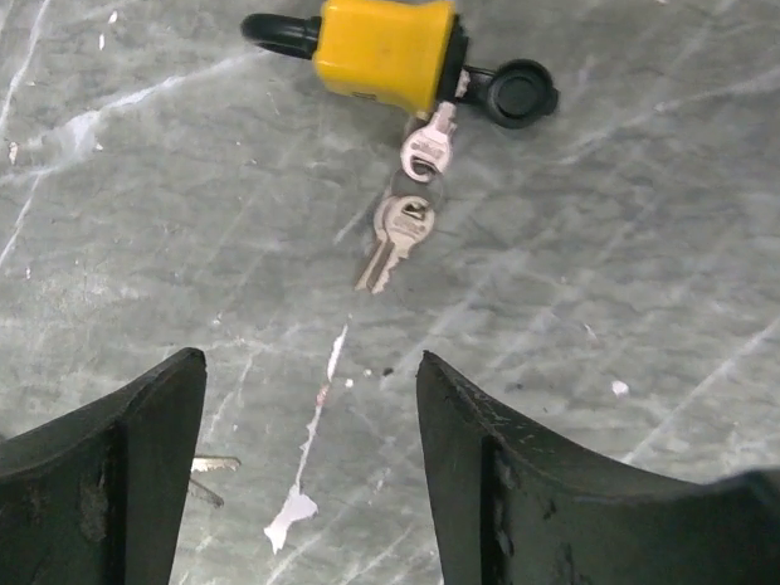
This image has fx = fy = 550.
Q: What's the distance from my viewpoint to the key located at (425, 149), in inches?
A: 7.6 inches or so.
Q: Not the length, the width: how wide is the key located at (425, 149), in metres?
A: 0.015 metres
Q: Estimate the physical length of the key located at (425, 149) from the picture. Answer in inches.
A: Looks like 0.9 inches.
